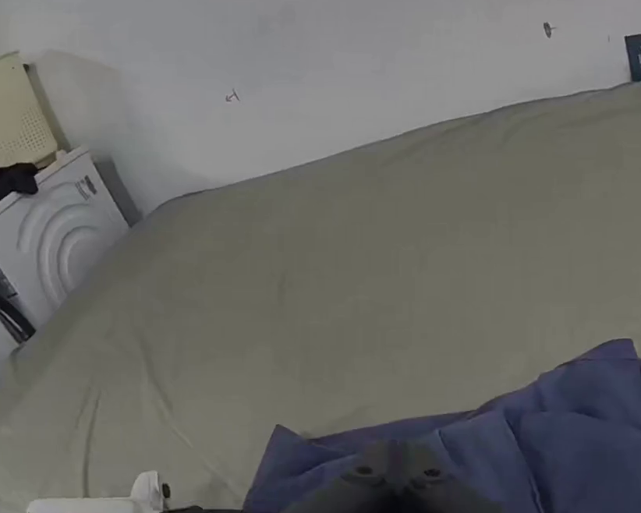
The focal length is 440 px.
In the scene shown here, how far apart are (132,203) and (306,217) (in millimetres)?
1132

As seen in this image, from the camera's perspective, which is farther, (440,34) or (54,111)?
(54,111)

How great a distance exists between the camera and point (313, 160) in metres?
1.422

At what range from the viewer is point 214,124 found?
1.453 m

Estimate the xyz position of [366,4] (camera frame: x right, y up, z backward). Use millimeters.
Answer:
(106, 706, -1109)

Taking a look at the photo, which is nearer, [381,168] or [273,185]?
[381,168]

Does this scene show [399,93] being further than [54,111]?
No

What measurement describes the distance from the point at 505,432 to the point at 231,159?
1.390 meters

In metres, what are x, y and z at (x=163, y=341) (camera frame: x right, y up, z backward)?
(-0.269, -0.142, -0.721)

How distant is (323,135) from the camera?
136.2 cm

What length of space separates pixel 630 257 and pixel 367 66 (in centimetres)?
97.9

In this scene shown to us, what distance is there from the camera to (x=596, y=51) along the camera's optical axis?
97.6cm

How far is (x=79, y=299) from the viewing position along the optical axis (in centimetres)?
111.5

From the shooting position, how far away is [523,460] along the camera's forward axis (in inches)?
9.92

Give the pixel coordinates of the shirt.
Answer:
(585, 464)

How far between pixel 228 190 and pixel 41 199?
0.641 metres

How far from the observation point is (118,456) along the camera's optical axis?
1.730ft

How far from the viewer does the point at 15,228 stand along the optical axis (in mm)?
1183
